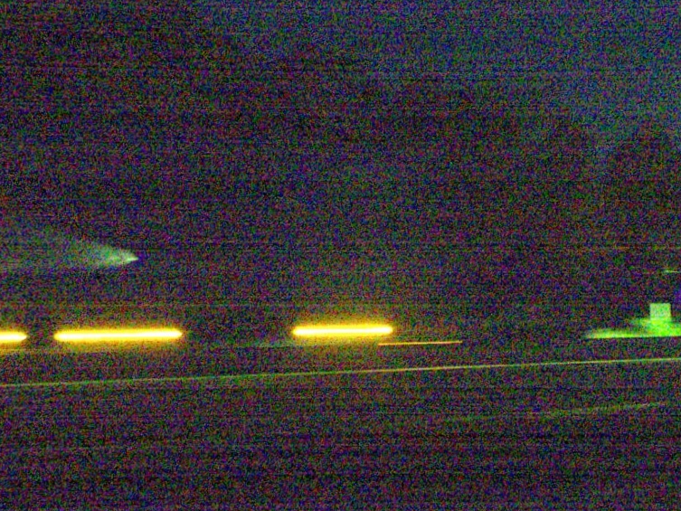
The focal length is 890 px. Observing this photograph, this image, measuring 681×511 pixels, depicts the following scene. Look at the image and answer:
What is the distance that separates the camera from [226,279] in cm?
1416

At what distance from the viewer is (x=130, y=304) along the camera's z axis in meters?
13.6

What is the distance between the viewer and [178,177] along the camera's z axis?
1396 centimetres

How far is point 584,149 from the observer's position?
48787 mm

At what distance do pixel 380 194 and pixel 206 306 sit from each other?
340 cm

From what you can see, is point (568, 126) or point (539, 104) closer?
point (539, 104)

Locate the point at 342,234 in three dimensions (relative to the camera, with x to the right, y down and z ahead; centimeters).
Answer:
(7, -34, 1496)

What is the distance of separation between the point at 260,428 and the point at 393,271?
947 centimetres

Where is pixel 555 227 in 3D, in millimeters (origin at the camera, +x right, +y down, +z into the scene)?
(13702, -1751, 55359)

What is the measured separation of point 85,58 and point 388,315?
19.7 meters

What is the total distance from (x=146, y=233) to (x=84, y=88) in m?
17.7

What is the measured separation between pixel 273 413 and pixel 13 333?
8.14 metres

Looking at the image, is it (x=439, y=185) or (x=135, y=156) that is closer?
(x=135, y=156)

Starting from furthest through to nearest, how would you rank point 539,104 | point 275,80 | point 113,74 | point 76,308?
1. point 275,80
2. point 539,104
3. point 113,74
4. point 76,308

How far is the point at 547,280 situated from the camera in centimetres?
5057

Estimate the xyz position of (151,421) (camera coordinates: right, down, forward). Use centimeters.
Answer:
(-116, 100, 577)

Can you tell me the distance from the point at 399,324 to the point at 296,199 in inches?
106

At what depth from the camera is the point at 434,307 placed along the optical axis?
15503mm

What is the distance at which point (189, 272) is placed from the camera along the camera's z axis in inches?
550

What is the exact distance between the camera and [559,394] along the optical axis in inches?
276

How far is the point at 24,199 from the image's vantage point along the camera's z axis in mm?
13119

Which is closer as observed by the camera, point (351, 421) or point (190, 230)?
point (351, 421)

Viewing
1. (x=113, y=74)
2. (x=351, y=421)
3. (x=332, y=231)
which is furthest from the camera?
(x=113, y=74)
